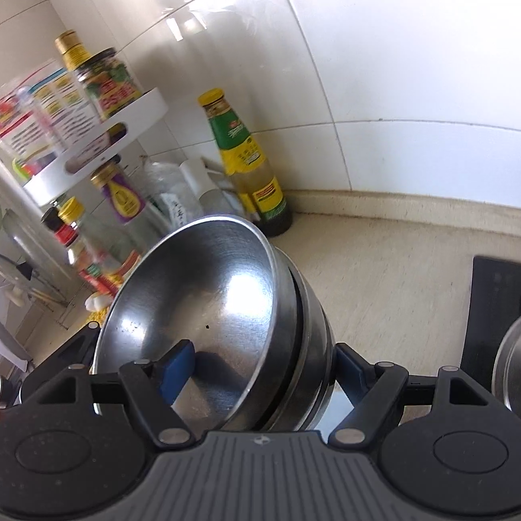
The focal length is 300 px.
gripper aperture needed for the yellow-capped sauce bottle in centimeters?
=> Around 6.5 centimetres
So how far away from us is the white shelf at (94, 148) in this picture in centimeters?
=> Around 27.9 centimetres
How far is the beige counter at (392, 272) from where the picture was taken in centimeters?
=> Around 38.7 centimetres
